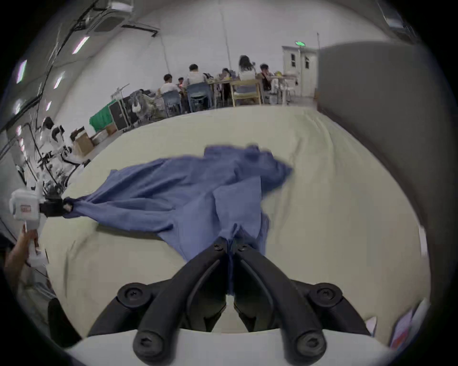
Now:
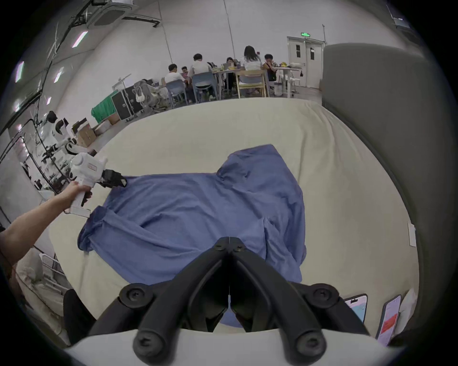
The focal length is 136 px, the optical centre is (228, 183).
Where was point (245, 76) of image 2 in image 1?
[240, 86]
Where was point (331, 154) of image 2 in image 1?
[329, 158]
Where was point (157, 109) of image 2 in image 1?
[153, 119]
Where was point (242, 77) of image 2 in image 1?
[236, 87]
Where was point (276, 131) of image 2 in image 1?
[269, 136]
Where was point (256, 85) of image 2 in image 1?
[250, 95]
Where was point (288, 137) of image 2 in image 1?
[281, 142]
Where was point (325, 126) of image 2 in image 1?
[321, 129]
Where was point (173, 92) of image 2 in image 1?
[169, 103]
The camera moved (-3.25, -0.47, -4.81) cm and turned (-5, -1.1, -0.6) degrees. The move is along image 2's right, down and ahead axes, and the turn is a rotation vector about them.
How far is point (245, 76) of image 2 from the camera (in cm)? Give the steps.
In image 1: (240, 86)
Lens distortion: too large to triangulate
Estimated depth: about 203.6 cm
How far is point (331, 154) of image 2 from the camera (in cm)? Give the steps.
In image 1: (329, 158)
Lens distortion: too large to triangulate
Estimated depth: about 38.4 cm
